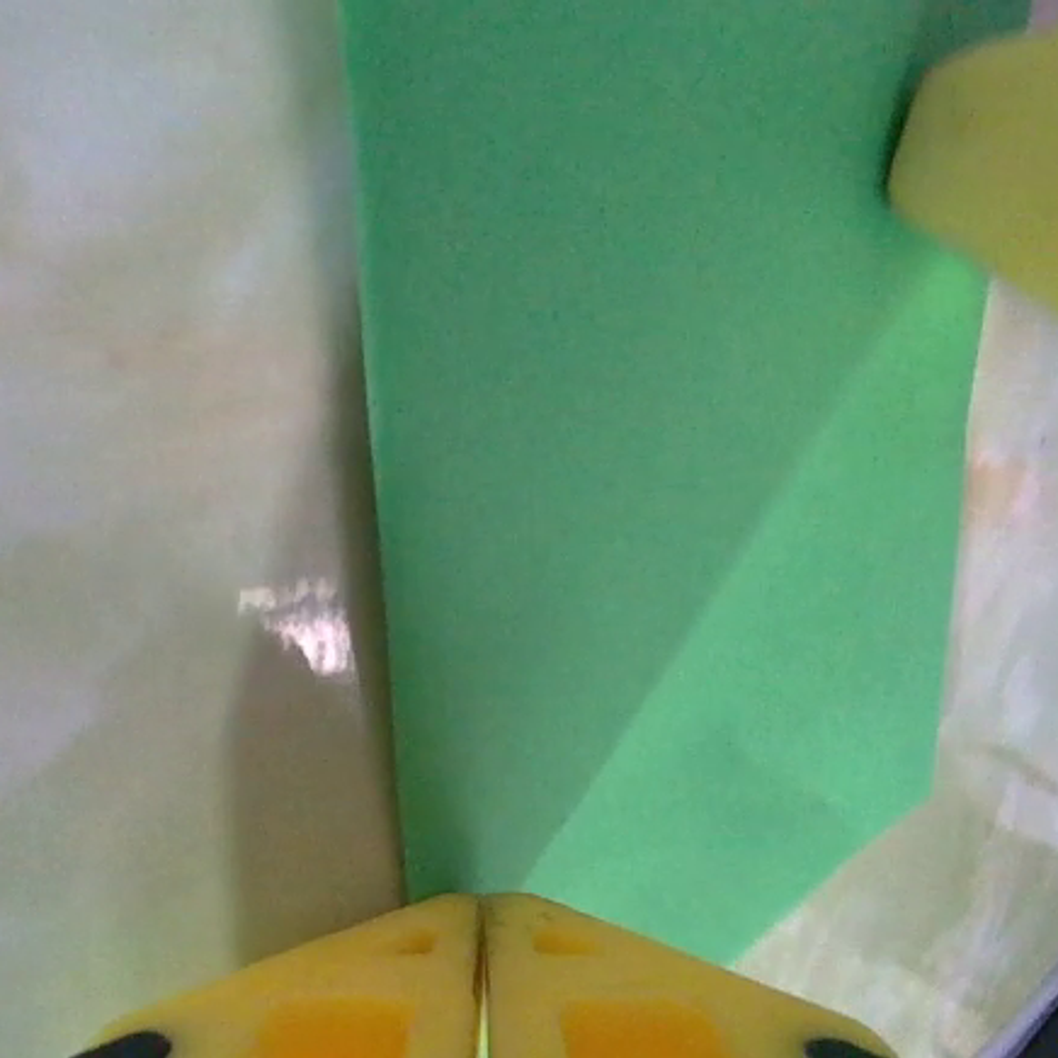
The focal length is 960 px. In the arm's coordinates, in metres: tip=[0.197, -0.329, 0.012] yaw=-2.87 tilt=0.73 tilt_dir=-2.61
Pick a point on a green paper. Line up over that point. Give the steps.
Green paper: pixel (670, 365)
Where the gripper would land: (484, 879)
Gap right in the image ≈ 0.021 m
Gap up in the image ≈ 0.049 m
Image right, in the arm's axes = (cos(yaw), sin(yaw)) = (cos(-2.87), sin(-2.87)) = (-0.963, -0.268)
Image up, in the arm's axes = (-sin(yaw), cos(yaw)) = (0.268, -0.963)
Move = gap right × image right + gap up × image up = 0.021 × (-0.963, -0.268) + 0.049 × (0.268, -0.963) = (-0.007, -0.053) m
New position = tip + move = (0.197, -0.329) + (-0.007, -0.053) = (0.190, -0.382) m
Length of the move = √((-0.007)² + (-0.053)²) = 0.053 m
Lined up already (within 0.02 m)? 0.053 ≥ 0.02, so no
